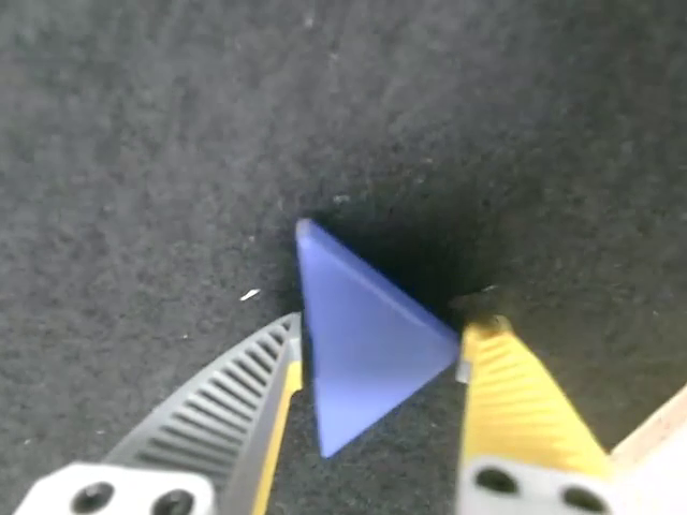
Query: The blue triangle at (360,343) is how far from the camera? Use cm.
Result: 10.6cm
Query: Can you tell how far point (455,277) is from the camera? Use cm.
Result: 10.3cm
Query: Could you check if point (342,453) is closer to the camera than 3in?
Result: no
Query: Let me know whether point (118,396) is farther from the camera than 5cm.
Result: yes
